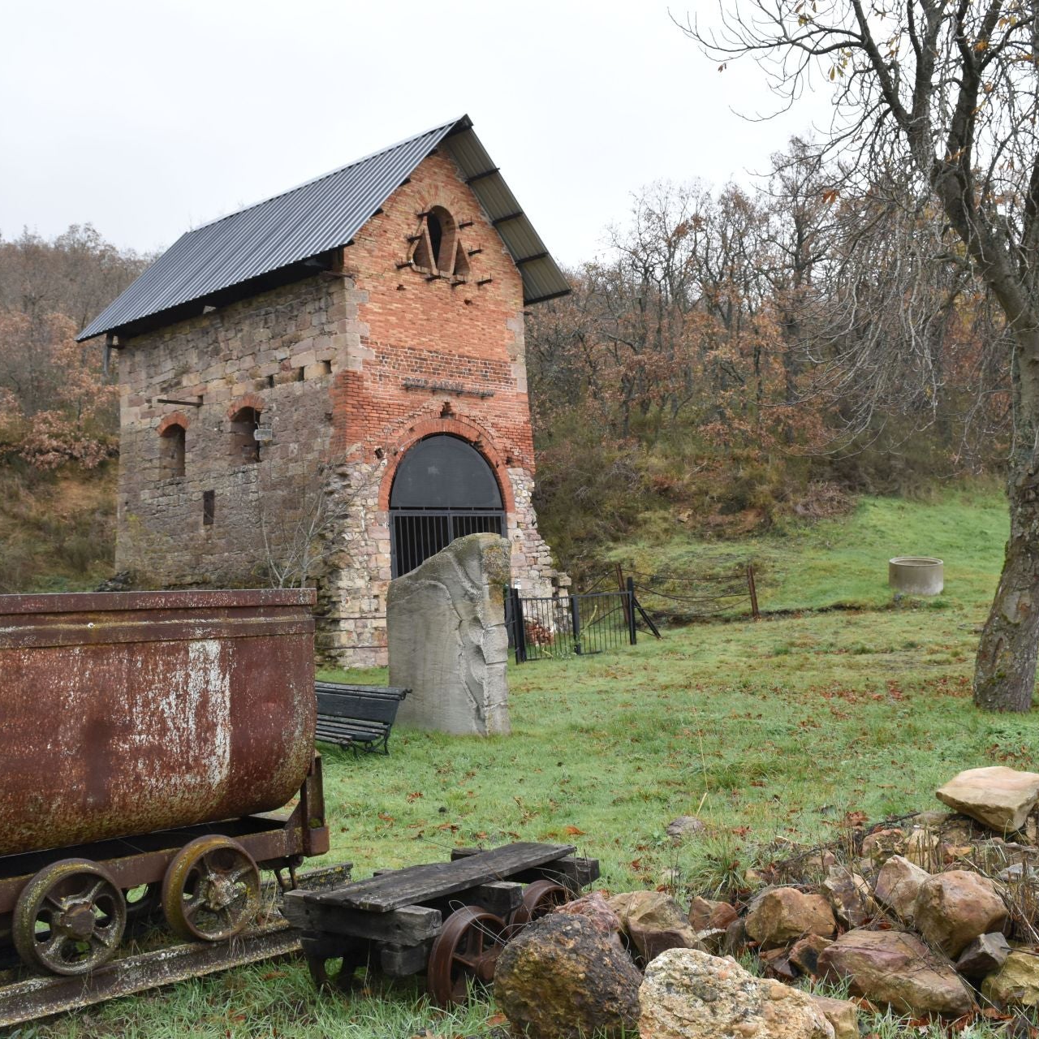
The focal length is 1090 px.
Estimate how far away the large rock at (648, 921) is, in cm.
436.7
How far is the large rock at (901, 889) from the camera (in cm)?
438.3
